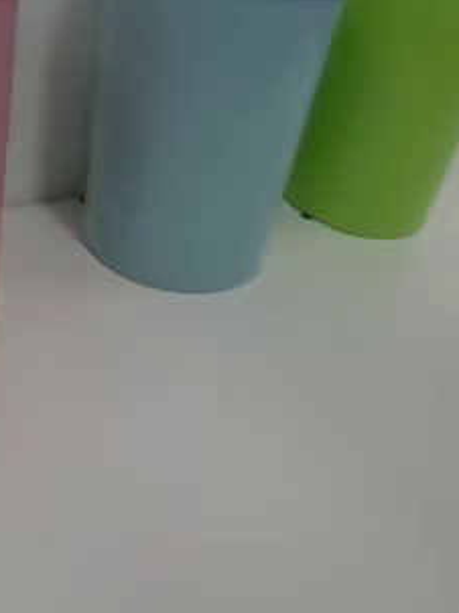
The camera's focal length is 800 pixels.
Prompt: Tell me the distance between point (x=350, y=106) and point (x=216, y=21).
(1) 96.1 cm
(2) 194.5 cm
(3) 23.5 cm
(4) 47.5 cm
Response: (3)

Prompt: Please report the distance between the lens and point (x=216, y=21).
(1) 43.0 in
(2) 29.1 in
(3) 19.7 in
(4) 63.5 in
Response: (3)

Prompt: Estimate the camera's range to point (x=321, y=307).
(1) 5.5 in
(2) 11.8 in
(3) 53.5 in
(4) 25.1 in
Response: (4)

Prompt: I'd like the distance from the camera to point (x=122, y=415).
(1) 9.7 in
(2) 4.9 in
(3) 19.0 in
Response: (3)

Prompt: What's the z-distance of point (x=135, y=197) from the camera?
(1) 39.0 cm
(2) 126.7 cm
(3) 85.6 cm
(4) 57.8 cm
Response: (4)

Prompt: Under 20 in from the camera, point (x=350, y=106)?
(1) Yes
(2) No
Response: (2)

